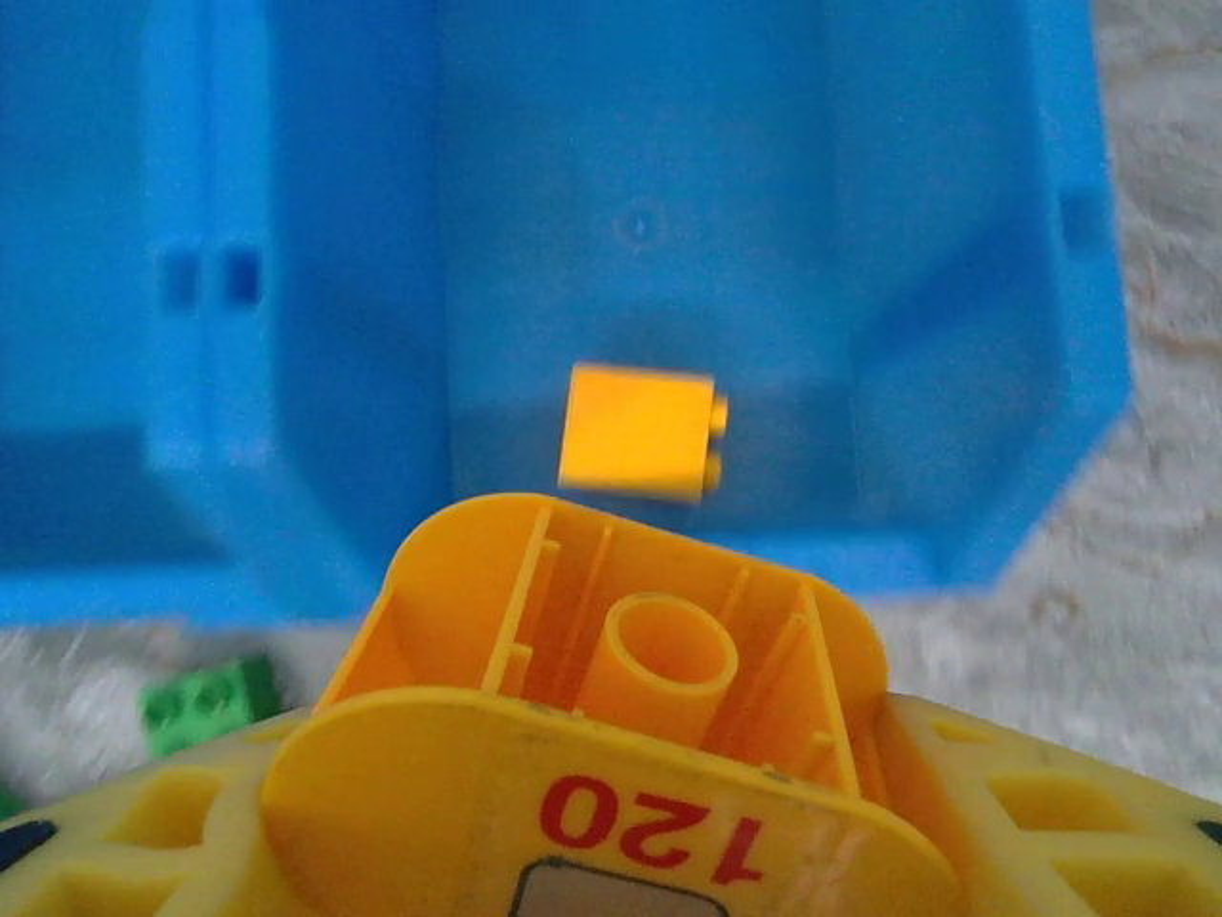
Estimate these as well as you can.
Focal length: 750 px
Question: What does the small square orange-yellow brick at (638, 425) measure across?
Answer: About 0.038 m.

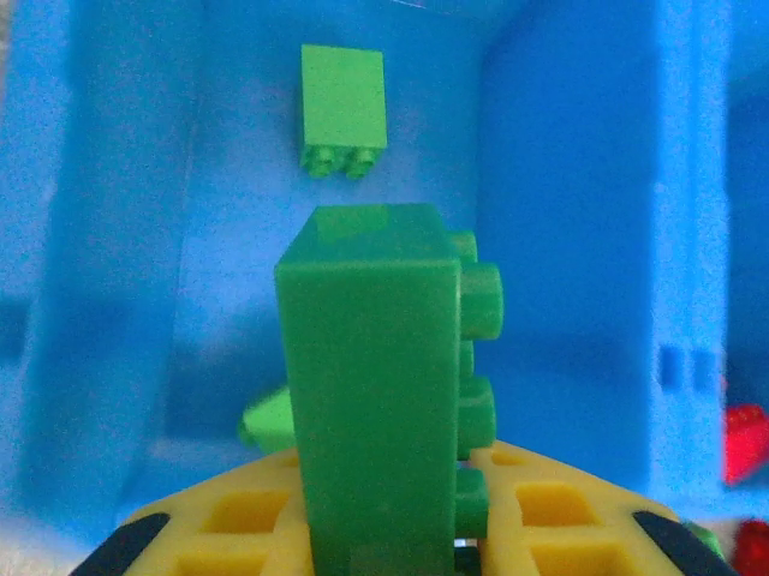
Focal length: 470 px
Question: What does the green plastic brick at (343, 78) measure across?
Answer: About 0.031 m.

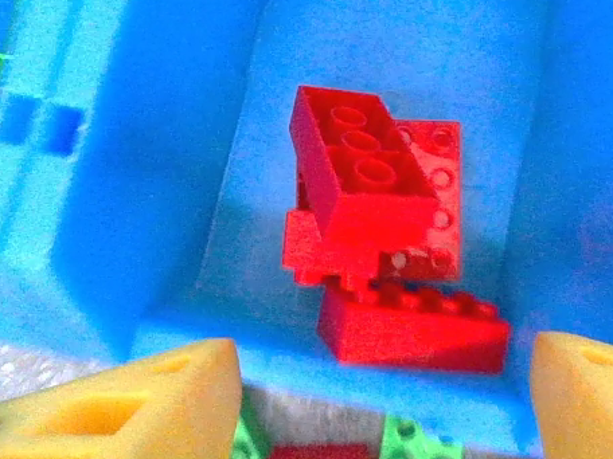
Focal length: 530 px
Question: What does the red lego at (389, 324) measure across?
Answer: About 0.025 m.

